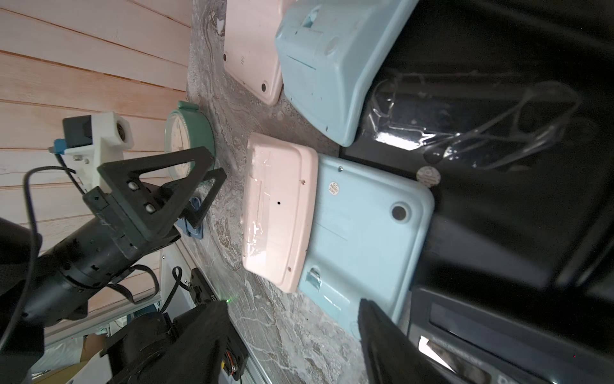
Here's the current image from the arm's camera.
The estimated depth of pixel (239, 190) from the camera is 31 centimetres.
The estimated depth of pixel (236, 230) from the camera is 33 centimetres.
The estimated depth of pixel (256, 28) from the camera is 23 centimetres.
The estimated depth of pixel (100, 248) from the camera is 18 centimetres.
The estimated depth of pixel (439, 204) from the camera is 13 centimetres.
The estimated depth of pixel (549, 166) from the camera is 9 centimetres.
